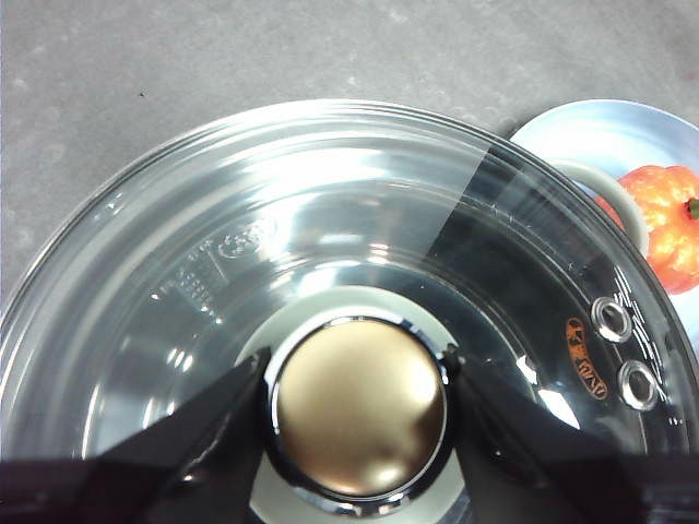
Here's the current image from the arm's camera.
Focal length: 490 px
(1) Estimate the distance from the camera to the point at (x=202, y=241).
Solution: 6.7 inches
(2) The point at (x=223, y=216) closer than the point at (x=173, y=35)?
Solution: yes
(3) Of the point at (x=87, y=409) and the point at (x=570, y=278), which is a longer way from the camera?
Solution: the point at (x=570, y=278)
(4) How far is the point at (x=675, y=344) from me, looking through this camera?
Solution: 6.5 inches
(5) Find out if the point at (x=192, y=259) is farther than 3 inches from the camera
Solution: yes
